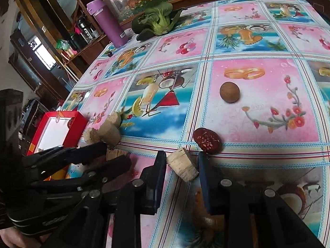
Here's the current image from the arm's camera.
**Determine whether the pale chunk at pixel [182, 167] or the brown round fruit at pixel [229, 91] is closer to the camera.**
the pale chunk

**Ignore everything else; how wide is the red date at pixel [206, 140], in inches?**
approx. 0.8 in

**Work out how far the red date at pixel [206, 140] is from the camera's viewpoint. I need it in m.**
approx. 0.124 m

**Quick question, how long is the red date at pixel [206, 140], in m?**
approx. 0.030 m

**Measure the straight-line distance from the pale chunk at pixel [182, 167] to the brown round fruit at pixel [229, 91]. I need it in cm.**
approx. 8.5 cm

